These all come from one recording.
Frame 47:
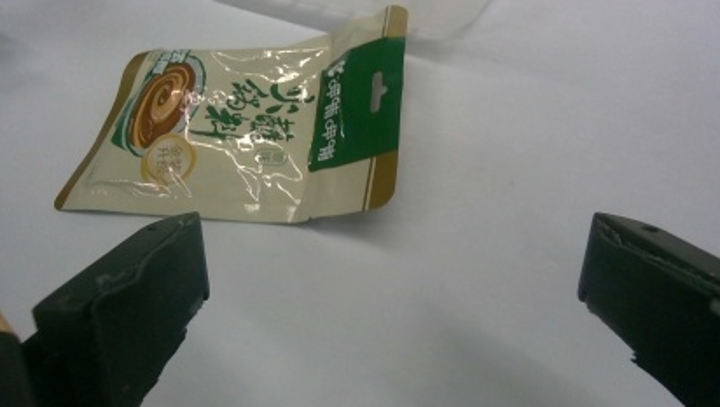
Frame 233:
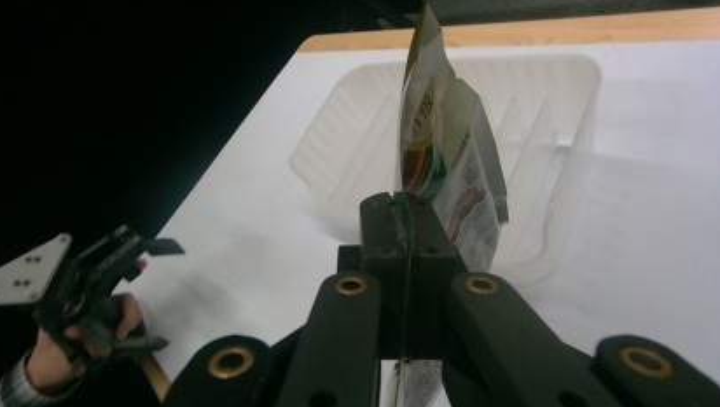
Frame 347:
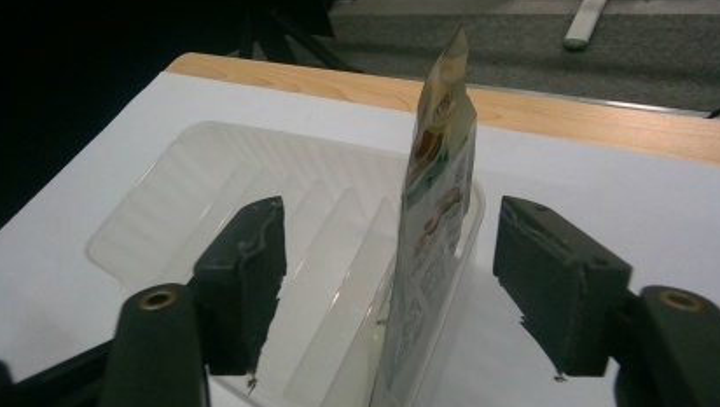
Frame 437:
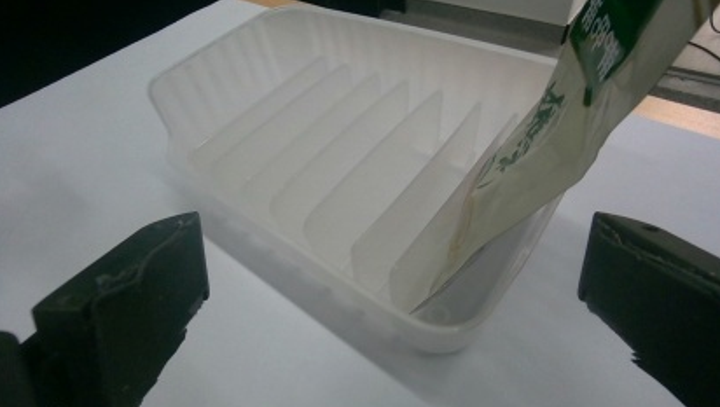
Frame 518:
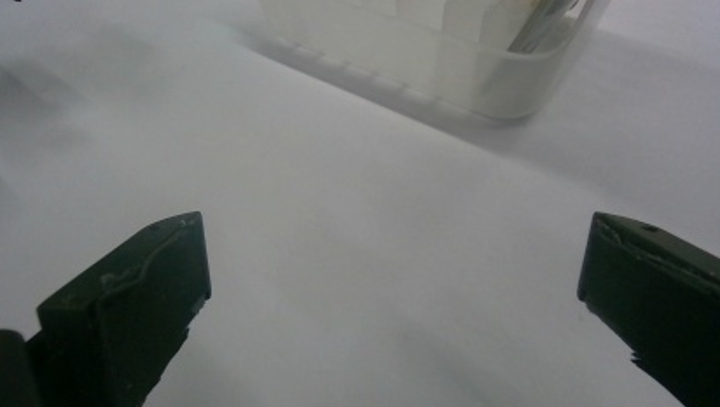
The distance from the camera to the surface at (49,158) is 25 centimeters.
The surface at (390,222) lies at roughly 20 centimeters from the camera.
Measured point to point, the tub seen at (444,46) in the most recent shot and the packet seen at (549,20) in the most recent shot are 5 centimeters apart.
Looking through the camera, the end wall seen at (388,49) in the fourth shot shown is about 25 centimeters away.
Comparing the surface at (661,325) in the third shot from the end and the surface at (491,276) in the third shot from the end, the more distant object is the surface at (491,276) in the third shot from the end.
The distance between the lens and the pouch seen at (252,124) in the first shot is 20 centimeters.
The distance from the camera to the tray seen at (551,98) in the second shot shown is 29 centimeters.
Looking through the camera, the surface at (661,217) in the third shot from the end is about 24 centimeters away.
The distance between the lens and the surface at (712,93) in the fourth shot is 127 centimeters.
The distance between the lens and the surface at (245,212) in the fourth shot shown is 21 centimeters.
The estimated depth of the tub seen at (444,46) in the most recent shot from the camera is 20 centimeters.
